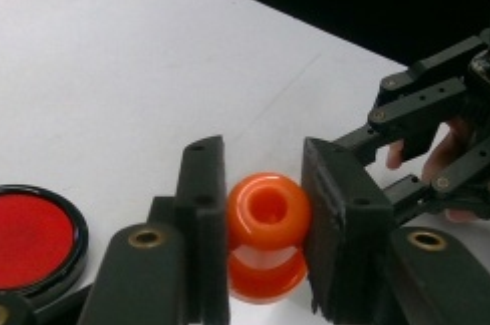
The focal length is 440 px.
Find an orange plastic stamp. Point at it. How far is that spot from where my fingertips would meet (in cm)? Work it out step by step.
Where the fingertips would meet: pixel (252, 197), depth ≈ 10.8 cm
Orange plastic stamp: pixel (266, 201), depth ≈ 9.9 cm
Ahead = object depth − fingertip depth = 9.9 − 10.8 = -0.9 cm
Right of the fingertips ≈ 0.3 cm
Down from the fingertips ≈ 0.1 cm
Total distance = √(ahead² + right² + down²) = √((-0.9)² + 0.3² + 0.1²) = 1.0 cm
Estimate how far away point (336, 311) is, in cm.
8.5
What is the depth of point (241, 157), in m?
0.296
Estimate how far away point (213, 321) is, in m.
0.084
